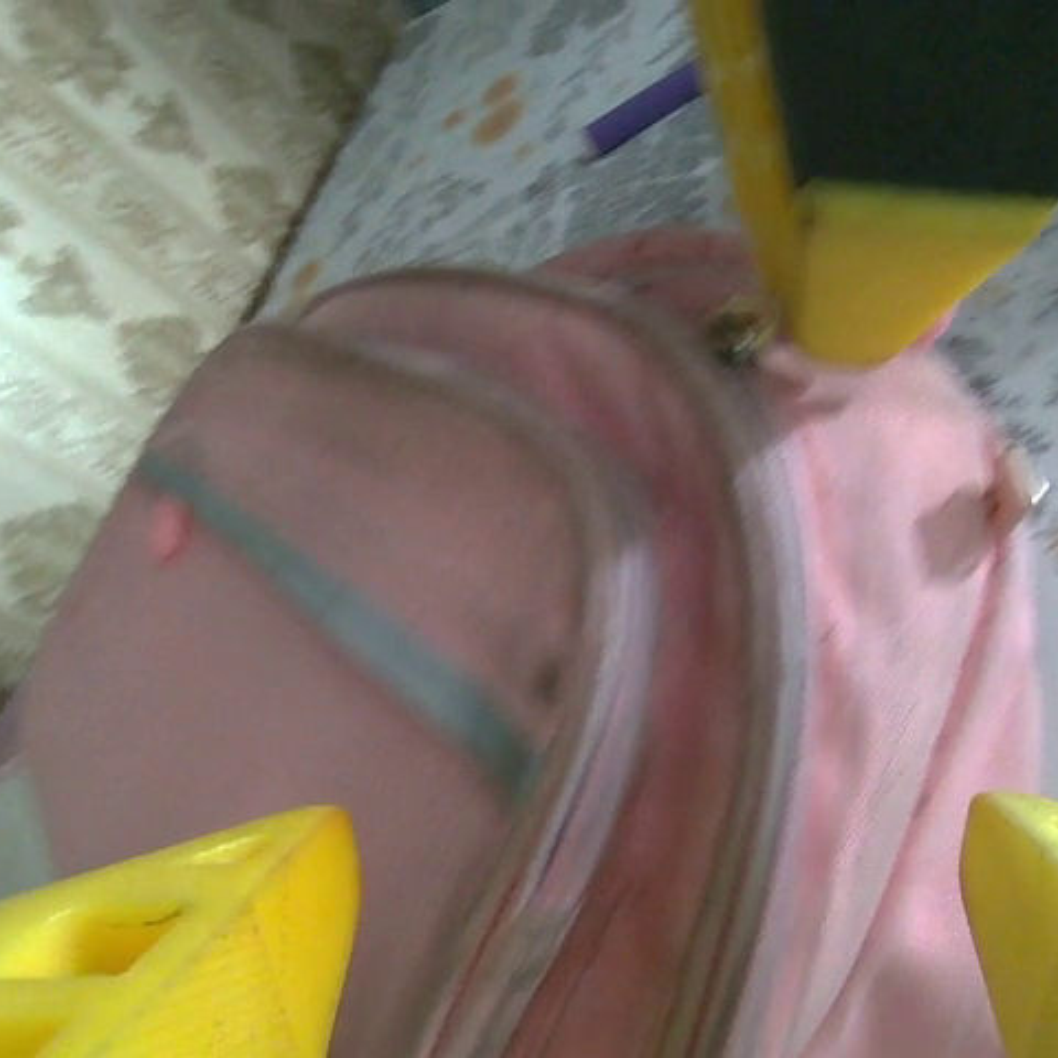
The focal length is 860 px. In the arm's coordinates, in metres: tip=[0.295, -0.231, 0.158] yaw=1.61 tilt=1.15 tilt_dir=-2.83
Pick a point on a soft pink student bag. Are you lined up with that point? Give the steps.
Soft pink student bag: at (631, 607)
Spot straight below the gripper: (768, 896)
Error right in the picture ~ -0.012 m
Error up in the picture ~ 0.041 m
Picture right, in the arm's axes = (cos(yaw), sin(yaw)) = (cos(1.61), sin(1.61)) = (-0.039, 0.999)
Picture up, in the arm's axes = (-sin(yaw), cos(yaw)) = (-0.999, -0.039)
Move = error right * picture right + error up * picture up = -0.012 * (-0.039, 0.999) + 0.041 * (-0.999, -0.039) = (-0.040, -0.014) m
New position = tip + move = (0.295, -0.231) + (-0.040, -0.014) = (0.255, -0.245) m
Length of the move = sqrt((-0.040)**2 + (-0.014)**2) = 0.042 m
Lined up (within 0.02 m)? 0.042 >= 0.02, so no
